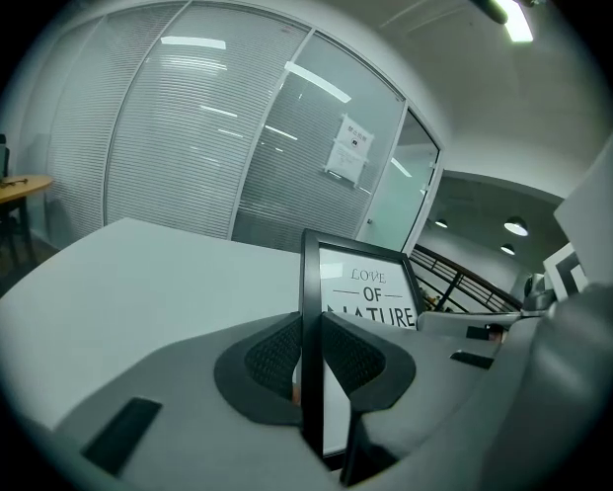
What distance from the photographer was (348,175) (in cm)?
118.0

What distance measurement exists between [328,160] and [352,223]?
0.641 metres

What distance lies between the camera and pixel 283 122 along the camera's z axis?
2.796 feet

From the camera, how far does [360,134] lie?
3.448 ft

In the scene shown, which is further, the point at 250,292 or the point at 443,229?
the point at 443,229

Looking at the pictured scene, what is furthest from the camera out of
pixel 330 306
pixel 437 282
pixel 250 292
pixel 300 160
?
pixel 437 282

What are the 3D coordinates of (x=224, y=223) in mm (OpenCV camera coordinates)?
(-600, -158, 1006)

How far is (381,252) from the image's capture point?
6.33 inches

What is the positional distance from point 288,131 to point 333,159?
40.3cm

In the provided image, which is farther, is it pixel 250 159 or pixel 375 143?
pixel 375 143

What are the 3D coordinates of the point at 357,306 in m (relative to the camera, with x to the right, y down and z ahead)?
(0.047, 0.057, 0.128)

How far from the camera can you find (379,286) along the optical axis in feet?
0.469

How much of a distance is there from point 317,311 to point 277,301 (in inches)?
10.01

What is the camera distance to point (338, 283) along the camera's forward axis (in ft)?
0.437

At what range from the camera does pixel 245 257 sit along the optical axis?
47.5 cm

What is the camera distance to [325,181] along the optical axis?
1.142 meters

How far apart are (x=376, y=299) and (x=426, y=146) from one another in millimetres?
2402

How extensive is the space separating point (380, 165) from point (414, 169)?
0.724 meters

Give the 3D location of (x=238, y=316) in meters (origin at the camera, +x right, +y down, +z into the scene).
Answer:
(-0.133, 0.139, 0.261)

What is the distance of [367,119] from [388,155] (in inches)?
16.15

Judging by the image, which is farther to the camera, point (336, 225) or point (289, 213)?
point (336, 225)

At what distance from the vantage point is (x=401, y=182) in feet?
5.099

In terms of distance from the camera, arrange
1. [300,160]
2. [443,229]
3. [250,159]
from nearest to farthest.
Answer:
[250,159], [300,160], [443,229]
